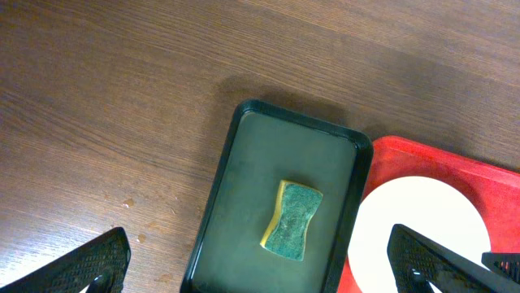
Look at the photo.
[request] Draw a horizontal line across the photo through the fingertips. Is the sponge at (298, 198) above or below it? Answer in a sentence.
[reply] In the photo, the sponge at (298, 198) is above the fingertips.
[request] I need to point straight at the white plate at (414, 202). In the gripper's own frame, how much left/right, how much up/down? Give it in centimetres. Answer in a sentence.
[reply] You'd move 21.9 cm right and 16.1 cm down.
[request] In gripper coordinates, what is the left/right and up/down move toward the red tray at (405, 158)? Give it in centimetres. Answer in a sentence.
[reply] Shift 21.1 cm right and 11.1 cm down.
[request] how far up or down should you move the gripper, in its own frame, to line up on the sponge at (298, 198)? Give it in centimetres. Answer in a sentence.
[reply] Shift 14.0 cm down.
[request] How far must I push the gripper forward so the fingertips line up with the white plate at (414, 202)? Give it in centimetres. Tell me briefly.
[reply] About 22.9 cm.
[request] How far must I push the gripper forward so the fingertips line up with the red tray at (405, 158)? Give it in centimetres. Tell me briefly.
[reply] About 26.7 cm.
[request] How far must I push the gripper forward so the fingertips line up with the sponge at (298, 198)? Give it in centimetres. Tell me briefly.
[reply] About 20.9 cm.
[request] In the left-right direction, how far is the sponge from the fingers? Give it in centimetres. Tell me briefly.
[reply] 5.0 cm right, approximately.
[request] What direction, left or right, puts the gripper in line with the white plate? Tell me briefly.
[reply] Right, that's it.
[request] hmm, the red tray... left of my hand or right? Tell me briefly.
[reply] Looks like right.
